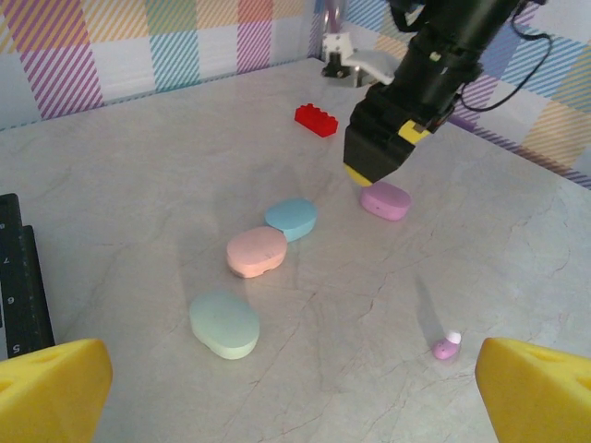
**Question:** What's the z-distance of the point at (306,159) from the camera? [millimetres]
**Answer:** 499 millimetres

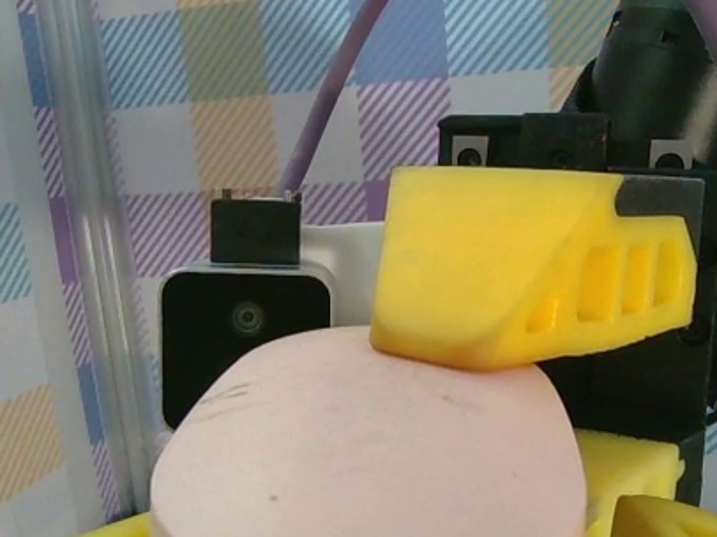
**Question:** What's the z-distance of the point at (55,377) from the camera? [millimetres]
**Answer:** 718 millimetres

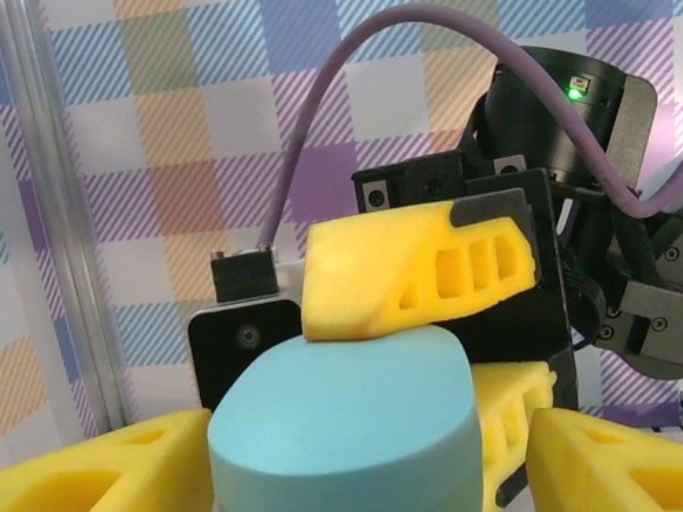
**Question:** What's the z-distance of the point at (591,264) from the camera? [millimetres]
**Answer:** 244 millimetres

